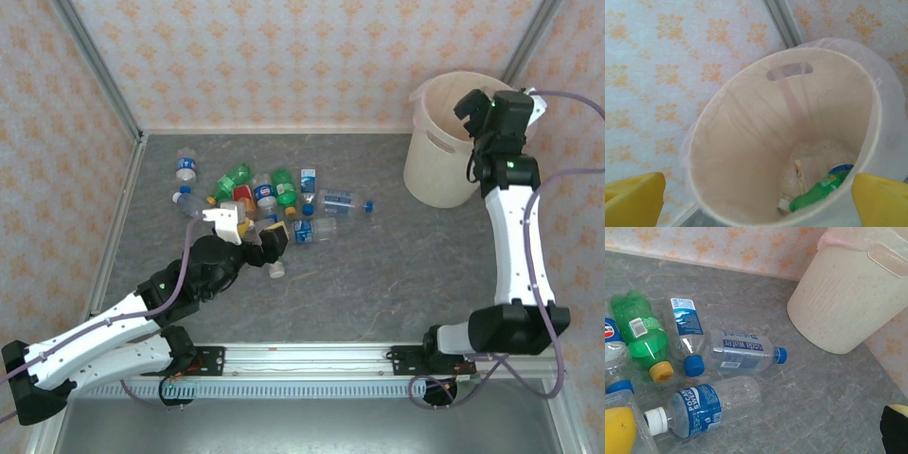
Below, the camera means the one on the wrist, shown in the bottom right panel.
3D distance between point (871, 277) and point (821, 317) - 14.1cm.
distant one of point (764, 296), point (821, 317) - Point (764, 296).
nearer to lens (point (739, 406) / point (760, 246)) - Point (739, 406).
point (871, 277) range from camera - 48.5cm.
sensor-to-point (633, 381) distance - 36.7cm.
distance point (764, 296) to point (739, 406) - 39.1cm.
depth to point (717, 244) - 66.2cm.
